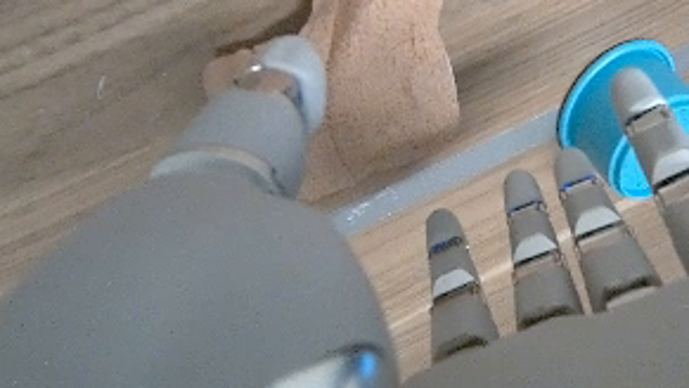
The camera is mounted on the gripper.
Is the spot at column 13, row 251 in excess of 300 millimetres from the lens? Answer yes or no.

No.

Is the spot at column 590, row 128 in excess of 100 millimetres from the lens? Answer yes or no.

Yes.

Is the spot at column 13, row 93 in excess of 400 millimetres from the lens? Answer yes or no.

No.

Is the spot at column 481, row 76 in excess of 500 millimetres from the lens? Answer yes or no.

No.

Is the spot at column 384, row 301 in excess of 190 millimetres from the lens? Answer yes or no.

Yes.

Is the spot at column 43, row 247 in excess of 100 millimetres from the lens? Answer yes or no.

Yes.

